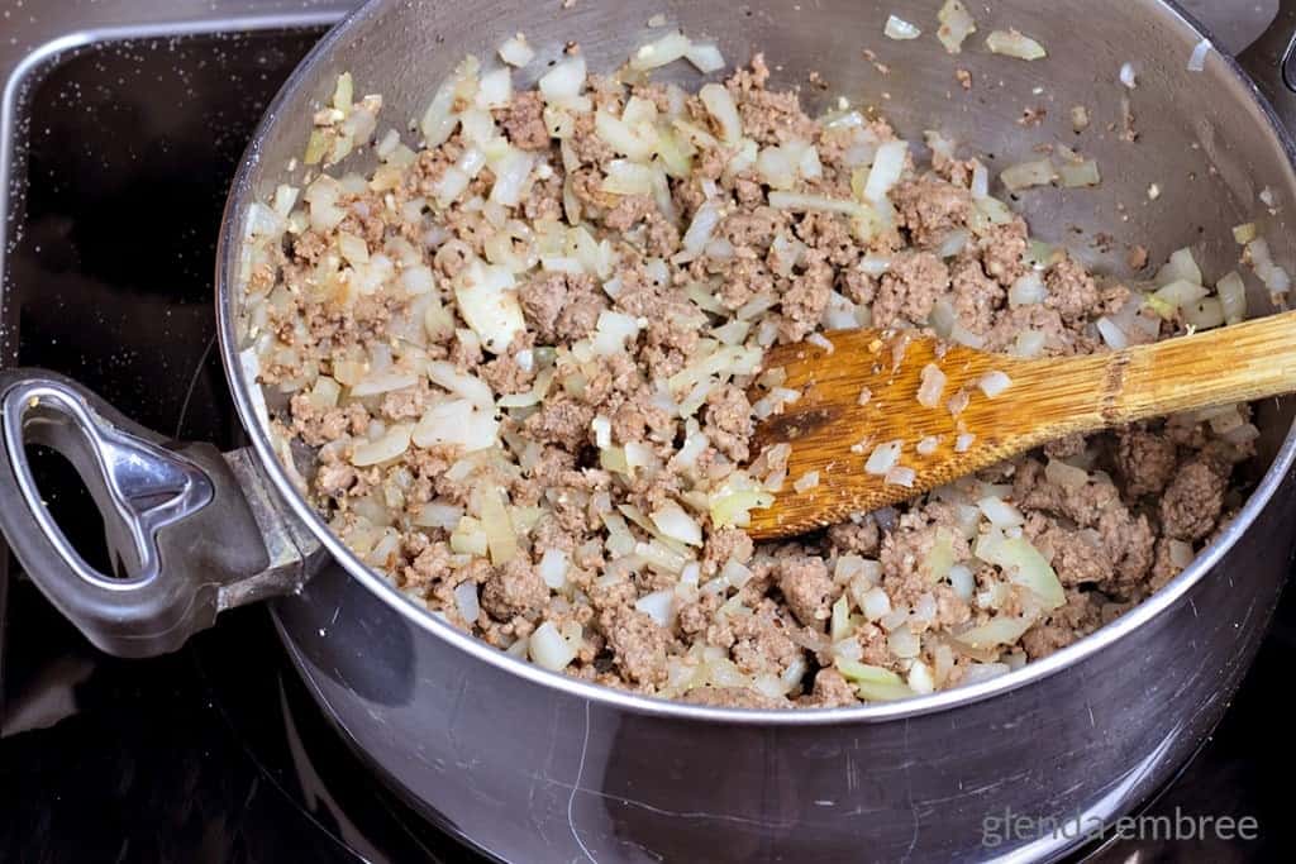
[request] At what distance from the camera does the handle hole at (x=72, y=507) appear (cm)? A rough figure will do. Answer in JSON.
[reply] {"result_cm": 49}
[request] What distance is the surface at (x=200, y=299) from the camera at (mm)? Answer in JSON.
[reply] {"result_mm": 527}
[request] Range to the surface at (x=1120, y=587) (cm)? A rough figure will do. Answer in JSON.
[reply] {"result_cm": 47}
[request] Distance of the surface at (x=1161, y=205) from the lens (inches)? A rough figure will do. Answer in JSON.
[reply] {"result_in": 20}
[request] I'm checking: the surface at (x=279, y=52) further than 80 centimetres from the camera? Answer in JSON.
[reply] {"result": false}
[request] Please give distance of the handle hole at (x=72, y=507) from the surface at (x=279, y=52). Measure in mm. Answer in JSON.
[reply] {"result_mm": 132}
